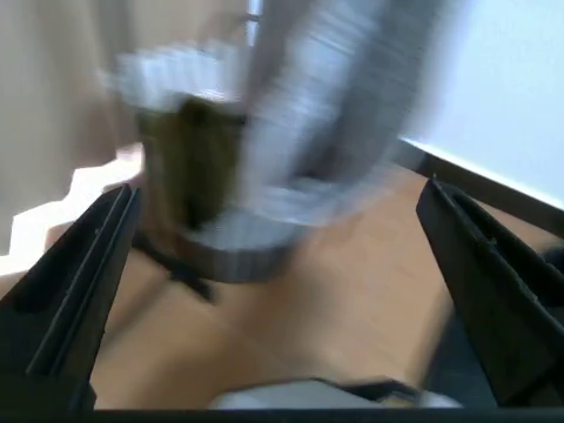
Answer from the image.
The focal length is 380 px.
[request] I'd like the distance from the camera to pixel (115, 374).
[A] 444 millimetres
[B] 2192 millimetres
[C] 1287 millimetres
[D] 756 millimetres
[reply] D
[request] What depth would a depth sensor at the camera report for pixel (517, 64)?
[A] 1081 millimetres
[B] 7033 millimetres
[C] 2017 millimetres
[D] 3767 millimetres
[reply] A
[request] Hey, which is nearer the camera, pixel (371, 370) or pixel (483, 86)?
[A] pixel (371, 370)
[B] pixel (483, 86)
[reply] A
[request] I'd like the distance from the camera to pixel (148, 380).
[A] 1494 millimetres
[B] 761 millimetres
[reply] B
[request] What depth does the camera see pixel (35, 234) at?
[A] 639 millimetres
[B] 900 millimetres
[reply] B
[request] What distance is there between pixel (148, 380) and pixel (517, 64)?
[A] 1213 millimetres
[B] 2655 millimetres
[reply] A
